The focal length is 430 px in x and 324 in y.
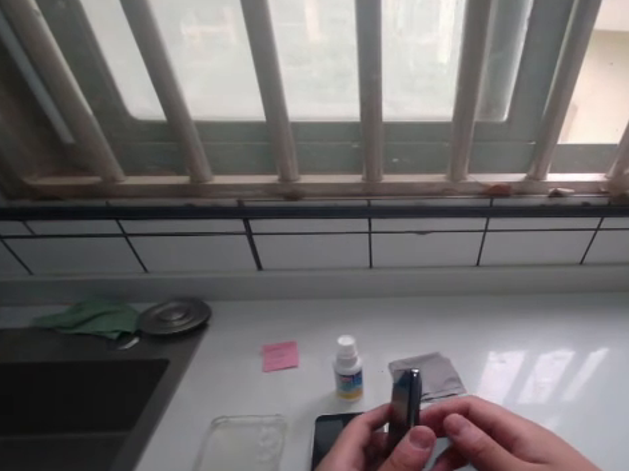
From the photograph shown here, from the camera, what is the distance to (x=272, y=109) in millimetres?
477

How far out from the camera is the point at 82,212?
0.57 meters

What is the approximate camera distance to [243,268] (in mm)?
610

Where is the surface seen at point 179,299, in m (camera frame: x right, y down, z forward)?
(-0.182, 0.121, 0.641)

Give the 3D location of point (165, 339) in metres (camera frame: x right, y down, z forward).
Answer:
(-0.183, 0.178, 0.581)

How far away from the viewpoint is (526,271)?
564mm

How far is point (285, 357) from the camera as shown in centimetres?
50.4

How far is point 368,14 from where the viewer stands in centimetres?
40.1

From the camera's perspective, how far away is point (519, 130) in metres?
0.55

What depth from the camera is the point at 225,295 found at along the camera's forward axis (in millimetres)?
638

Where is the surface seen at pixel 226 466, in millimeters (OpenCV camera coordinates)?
(-76, 277, 389)

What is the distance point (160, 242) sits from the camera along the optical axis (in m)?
0.60

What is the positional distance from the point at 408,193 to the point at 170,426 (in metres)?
0.41
